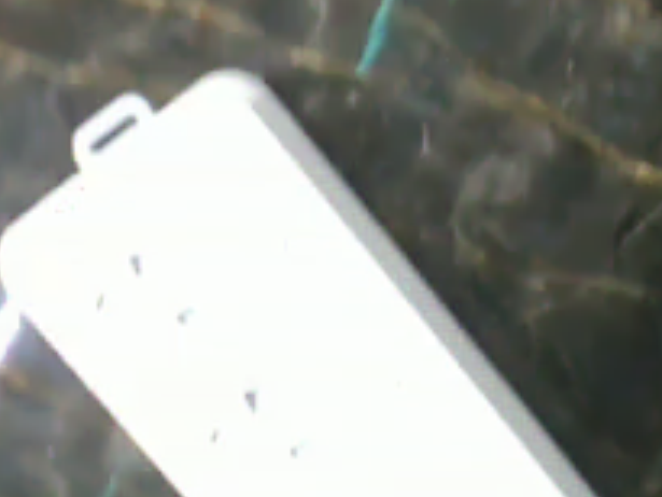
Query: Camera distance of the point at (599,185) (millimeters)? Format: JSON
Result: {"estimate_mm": 347}
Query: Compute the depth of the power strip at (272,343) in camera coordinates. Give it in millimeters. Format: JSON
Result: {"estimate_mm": 339}
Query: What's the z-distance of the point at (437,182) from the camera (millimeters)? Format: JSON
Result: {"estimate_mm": 354}
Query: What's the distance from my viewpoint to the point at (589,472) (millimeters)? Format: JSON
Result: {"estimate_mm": 370}
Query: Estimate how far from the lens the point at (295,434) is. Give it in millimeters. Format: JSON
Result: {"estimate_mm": 345}
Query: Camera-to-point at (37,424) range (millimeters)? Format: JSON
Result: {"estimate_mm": 389}
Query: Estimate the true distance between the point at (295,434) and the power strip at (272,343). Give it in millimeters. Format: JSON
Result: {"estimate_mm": 23}
